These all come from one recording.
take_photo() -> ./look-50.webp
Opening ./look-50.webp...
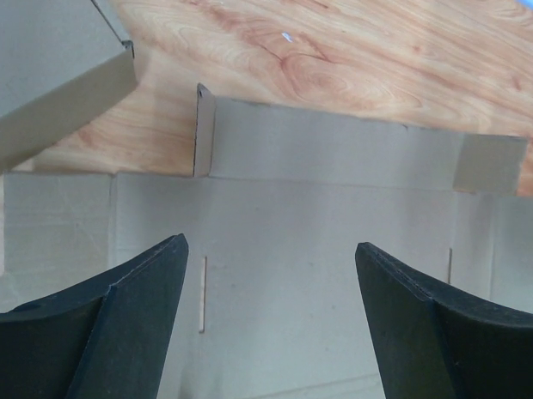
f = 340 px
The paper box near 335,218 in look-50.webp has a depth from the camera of 29.6 centimeters.
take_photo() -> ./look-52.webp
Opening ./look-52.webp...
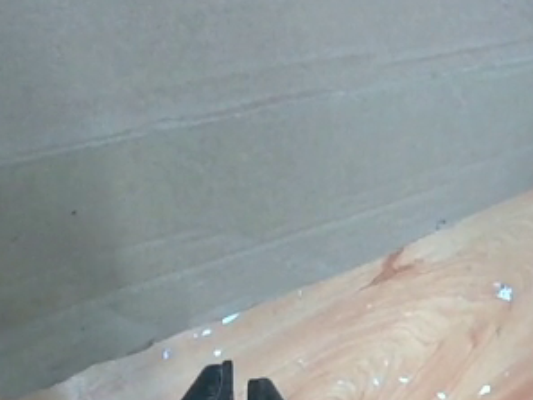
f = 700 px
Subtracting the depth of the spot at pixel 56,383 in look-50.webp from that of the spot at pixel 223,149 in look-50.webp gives 19.4 centimeters.
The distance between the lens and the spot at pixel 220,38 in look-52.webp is 16.2 centimeters.
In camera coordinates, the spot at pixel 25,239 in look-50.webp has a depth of 21.6 centimeters.
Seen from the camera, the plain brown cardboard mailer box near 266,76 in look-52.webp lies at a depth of 16.8 centimeters.
